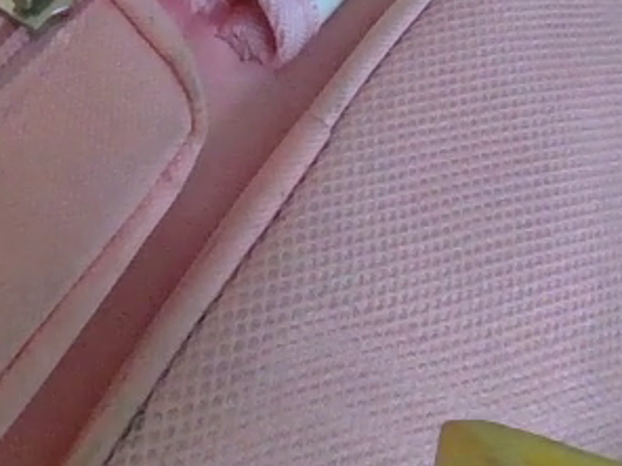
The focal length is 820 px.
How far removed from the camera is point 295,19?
0.141 m

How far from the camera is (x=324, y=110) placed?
0.448 feet

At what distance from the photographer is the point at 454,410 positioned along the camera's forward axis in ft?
0.449

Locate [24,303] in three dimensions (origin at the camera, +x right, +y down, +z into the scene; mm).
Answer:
(-38, 9, 106)

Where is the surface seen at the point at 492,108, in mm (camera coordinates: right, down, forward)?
(33, -23, 156)

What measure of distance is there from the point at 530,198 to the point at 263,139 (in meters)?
0.050

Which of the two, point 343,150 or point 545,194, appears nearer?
point 343,150

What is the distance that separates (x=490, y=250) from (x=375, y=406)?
0.122 ft

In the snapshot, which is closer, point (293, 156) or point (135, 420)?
point (135, 420)

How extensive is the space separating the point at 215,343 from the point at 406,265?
0.037 meters

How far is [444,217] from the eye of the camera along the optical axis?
0.144 m

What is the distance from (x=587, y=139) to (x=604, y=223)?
1.7 cm

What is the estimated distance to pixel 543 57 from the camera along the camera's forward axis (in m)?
0.167

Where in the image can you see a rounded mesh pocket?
(488,231)

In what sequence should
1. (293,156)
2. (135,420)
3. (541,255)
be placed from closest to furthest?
(135,420), (293,156), (541,255)

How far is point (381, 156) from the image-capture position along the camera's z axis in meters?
0.139

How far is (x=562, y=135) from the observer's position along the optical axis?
0.542 ft

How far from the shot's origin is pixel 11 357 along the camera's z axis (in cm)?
10.3
